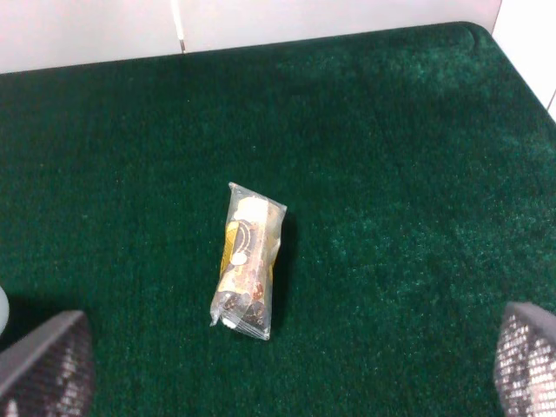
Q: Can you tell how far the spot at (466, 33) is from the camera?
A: roughly 66.5 centimeters
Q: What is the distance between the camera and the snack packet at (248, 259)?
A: roughly 41.2 centimeters
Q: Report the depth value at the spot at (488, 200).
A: roughly 49.2 centimeters
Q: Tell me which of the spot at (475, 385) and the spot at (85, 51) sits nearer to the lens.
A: the spot at (475, 385)
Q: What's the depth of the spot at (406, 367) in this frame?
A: roughly 39.0 centimeters
